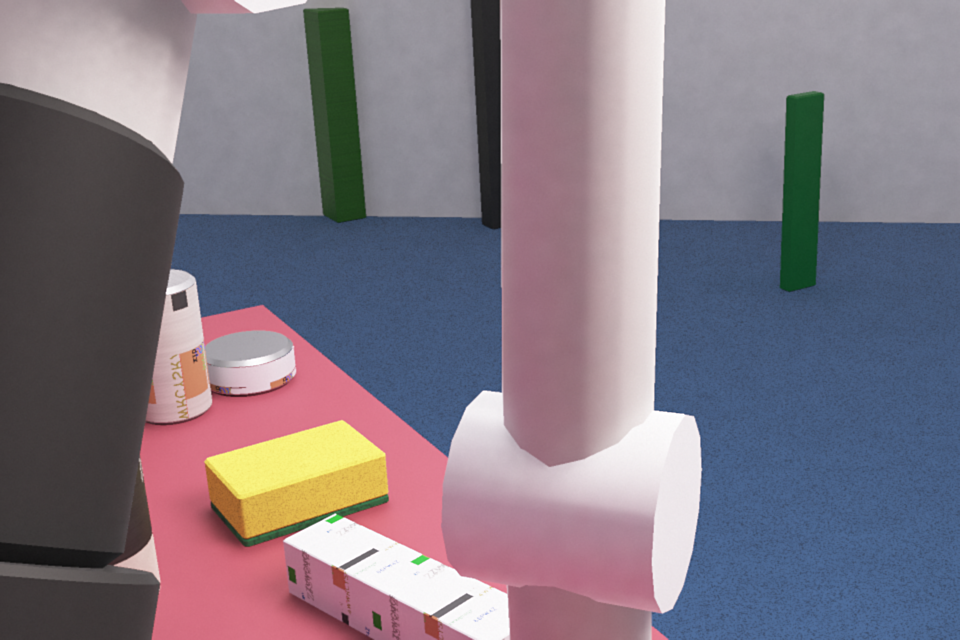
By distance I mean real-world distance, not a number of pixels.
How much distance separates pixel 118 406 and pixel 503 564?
0.319 metres

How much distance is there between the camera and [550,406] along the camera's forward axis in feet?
1.593

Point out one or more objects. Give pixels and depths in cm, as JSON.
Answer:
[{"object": "can", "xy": [250, 363], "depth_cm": 109.9}]

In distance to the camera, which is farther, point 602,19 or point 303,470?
point 303,470

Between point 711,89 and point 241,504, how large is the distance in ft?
9.882

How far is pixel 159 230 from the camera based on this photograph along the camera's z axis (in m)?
0.217

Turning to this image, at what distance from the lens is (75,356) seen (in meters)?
0.197

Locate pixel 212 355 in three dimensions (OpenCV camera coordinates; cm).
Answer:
(-24.2, 3.2, 111.5)

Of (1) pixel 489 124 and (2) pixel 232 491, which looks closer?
(2) pixel 232 491

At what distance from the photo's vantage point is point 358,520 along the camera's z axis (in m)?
0.888

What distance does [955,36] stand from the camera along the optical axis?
3.428 meters

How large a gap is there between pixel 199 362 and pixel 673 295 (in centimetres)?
219.8

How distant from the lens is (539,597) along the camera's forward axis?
0.514 metres

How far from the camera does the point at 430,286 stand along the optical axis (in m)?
3.297

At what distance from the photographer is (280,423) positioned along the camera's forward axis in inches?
41.47

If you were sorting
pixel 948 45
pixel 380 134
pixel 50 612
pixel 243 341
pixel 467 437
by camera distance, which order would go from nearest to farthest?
pixel 50 612 → pixel 467 437 → pixel 243 341 → pixel 948 45 → pixel 380 134

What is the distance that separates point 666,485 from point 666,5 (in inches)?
128.74

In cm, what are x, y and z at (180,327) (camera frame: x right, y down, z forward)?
(-25.1, 0.6, 103.6)
